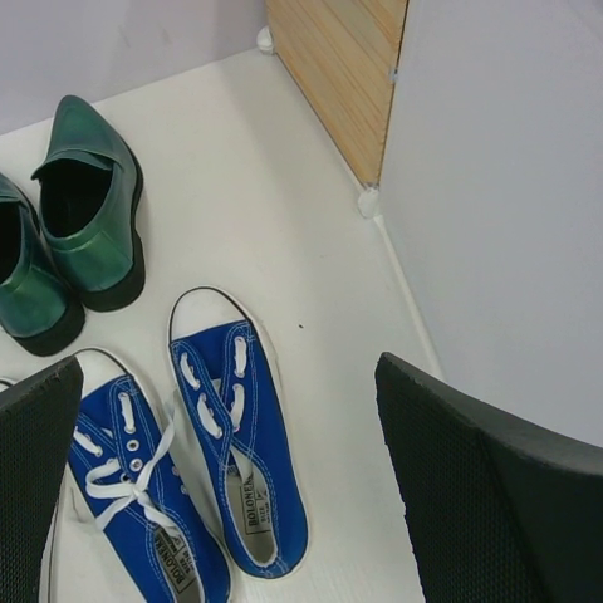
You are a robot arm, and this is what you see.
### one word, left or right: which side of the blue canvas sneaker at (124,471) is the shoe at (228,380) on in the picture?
right

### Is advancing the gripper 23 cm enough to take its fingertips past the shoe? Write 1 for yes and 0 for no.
1

